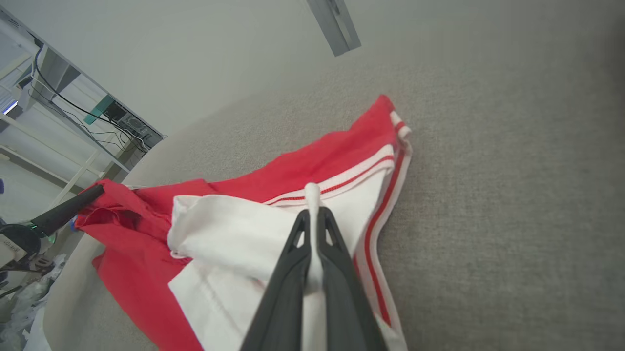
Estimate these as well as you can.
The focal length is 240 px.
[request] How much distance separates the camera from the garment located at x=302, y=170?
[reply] 173 mm
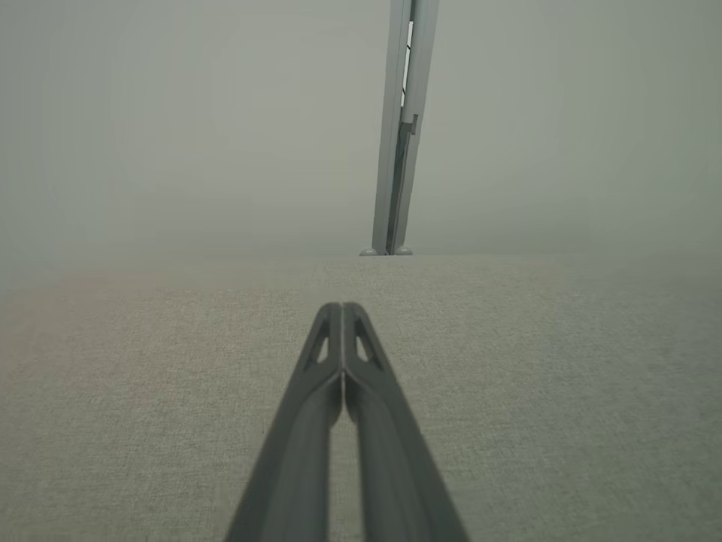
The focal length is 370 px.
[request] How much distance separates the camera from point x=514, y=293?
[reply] 400 mm
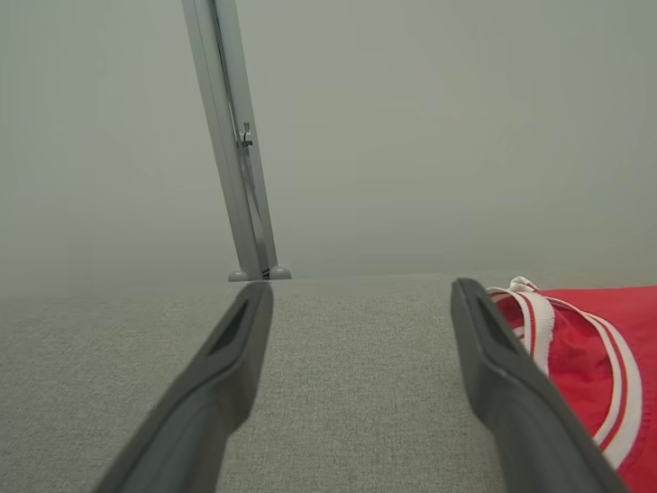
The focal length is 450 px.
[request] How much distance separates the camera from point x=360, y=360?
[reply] 364 mm
